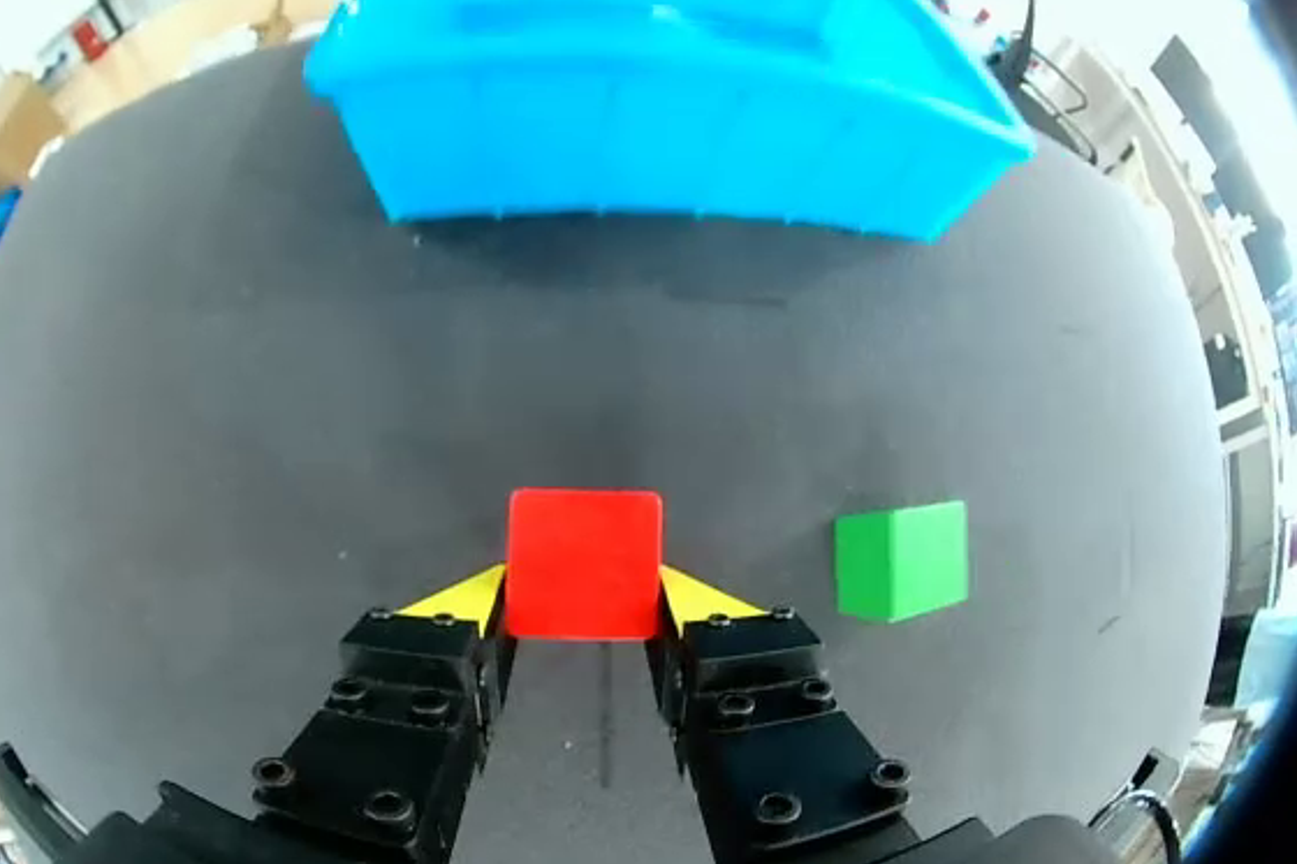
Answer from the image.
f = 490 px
Input: Across, is the red cube near (584, 547) bigger than 4.8 cm?
1) No 2) Yes
Output: 1) No
Input: What is the depth value of the green cube near (897, 559)?
1) 6 cm 2) 10 cm 3) 4 cm
Output: 2) 10 cm
